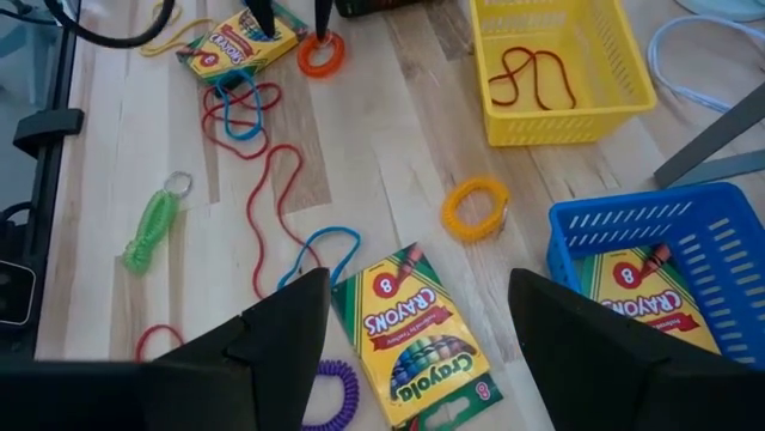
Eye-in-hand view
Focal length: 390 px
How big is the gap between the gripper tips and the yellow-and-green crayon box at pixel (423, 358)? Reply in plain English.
The fingertips are 15.5cm from the yellow-and-green crayon box at pixel (423, 358).
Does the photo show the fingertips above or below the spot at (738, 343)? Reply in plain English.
The fingertips appear above the spot at (738, 343) in the photo.
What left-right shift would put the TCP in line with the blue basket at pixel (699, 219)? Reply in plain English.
It's 19.0cm to the right.
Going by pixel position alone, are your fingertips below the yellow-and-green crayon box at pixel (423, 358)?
No.
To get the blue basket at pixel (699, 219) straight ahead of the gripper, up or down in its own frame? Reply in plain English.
In the gripper frame, pointing straight at the blue basket at pixel (699, 219) requires the gripper to move down.
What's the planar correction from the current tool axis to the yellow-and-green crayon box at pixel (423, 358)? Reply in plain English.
The sideways and vertical offset from the gripper's axis to the yellow-and-green crayon box at pixel (423, 358) is 1.6cm to the right and 11.5cm down.
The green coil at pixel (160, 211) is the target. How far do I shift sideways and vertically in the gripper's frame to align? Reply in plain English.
The alignment correction needed for the green coil at pixel (160, 211) in the gripper frame is 19.0cm to the left and 4.9cm down.
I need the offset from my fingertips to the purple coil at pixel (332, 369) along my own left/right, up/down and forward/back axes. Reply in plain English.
The move is 4.3cm to the left, 12.7cm down and 10.7cm forward.
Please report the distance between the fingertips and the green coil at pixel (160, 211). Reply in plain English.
About 27.8cm straight-line.
